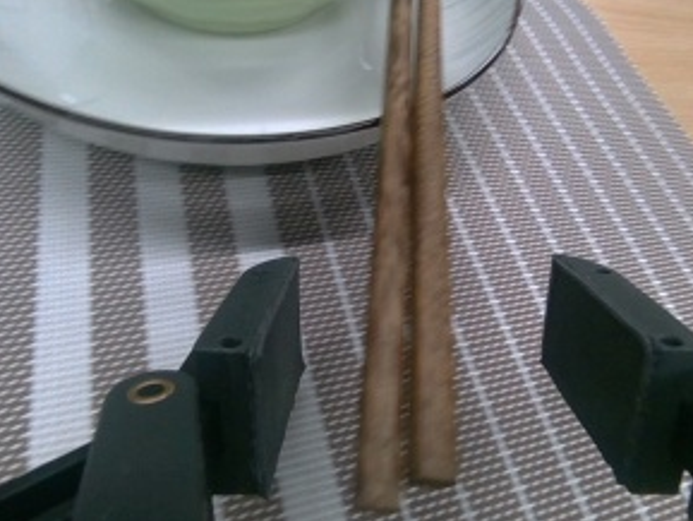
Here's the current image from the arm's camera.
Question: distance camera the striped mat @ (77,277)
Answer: 12.4 centimetres

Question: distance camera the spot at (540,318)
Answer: 13.3 centimetres

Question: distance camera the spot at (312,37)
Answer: 17.1 centimetres

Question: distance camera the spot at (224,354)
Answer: 6.7 centimetres

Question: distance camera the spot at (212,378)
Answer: 6.8 centimetres

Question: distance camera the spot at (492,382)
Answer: 12.2 centimetres

